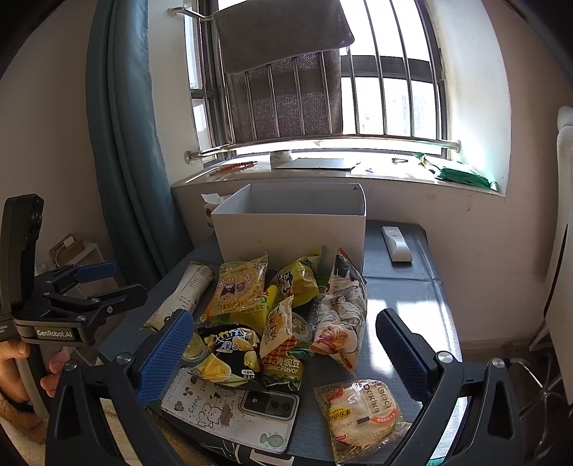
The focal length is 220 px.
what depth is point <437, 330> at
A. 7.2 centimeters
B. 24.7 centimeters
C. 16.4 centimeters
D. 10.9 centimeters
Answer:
B
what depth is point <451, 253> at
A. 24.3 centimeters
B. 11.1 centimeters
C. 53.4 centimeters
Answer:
C
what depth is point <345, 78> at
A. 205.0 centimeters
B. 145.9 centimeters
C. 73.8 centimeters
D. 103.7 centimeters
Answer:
C
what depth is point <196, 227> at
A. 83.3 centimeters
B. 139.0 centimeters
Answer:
A
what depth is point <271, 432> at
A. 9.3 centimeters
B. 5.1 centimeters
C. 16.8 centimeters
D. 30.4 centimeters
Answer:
C
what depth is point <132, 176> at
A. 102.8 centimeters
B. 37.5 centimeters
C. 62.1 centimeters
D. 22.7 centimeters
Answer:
C
